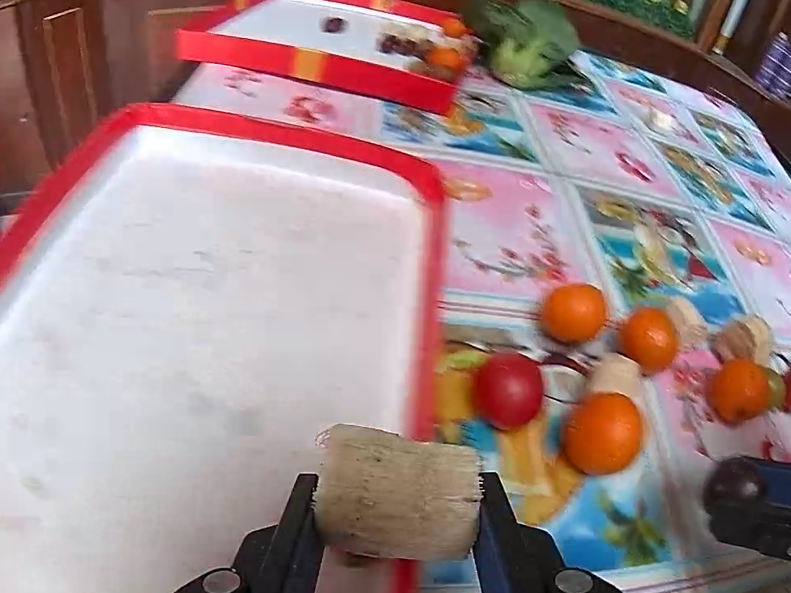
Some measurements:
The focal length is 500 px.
For the beige puffed block @ (391, 497) to reach the red tomato @ (508, 384), which depth direction relative to the camera is needed: farther or closer?
Answer: farther
With the gripper camera view in mind, would the red tomato @ (508, 384) be wider than 4cm?
Answer: Nope
Answer up or down. In the frame, which way is the beige puffed block @ (391, 497) from the red tomato @ (508, 384)?
Answer: down
